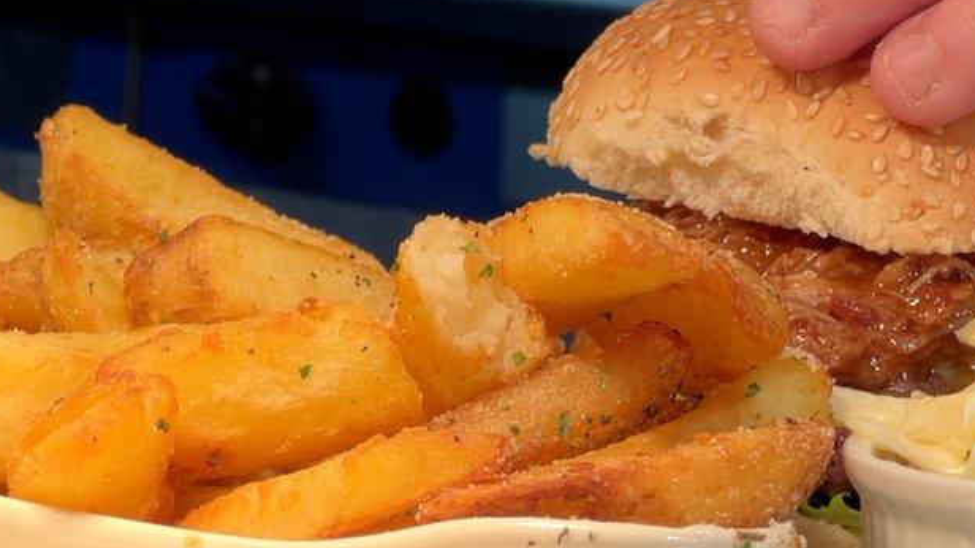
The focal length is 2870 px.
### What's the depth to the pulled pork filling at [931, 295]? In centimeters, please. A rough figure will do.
About 46 centimeters.

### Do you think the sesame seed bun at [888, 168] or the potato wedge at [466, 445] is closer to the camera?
The potato wedge.

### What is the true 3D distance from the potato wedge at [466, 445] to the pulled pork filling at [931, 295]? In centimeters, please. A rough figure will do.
About 13 centimeters.

